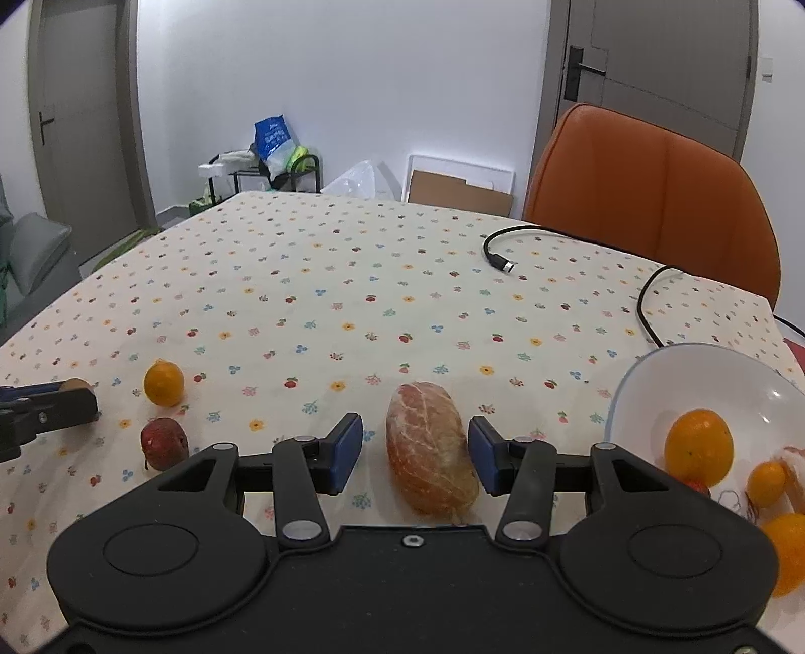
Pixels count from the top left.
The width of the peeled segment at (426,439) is 29mm.
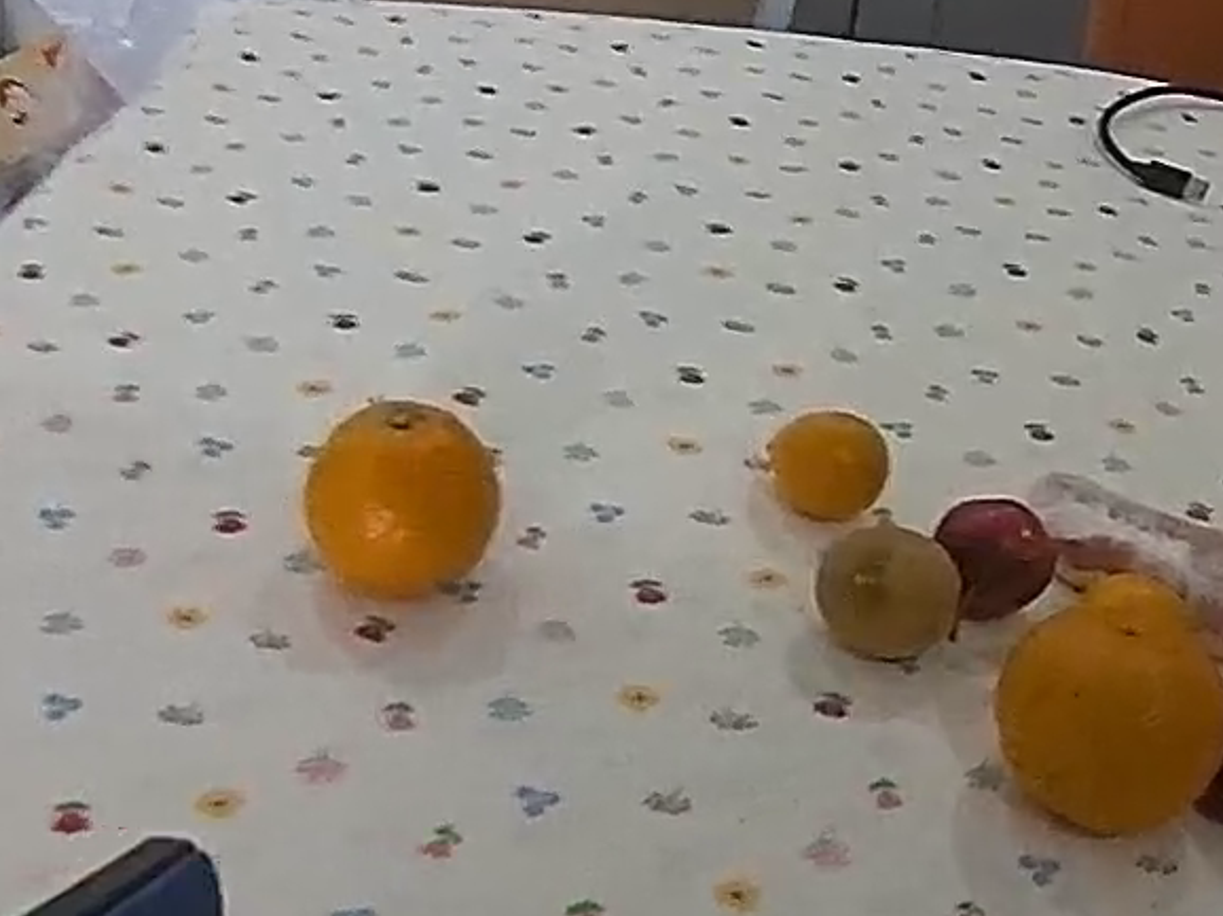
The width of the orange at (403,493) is 38mm.
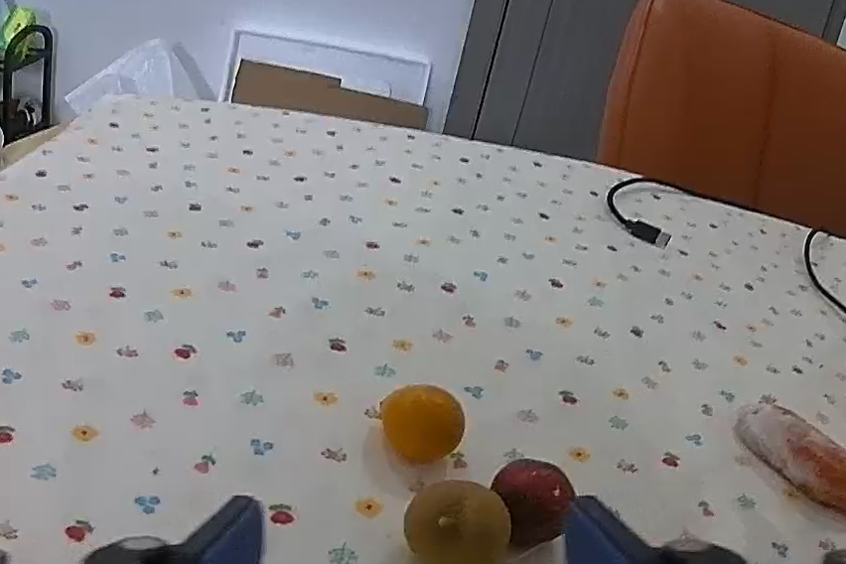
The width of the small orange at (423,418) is 26mm.
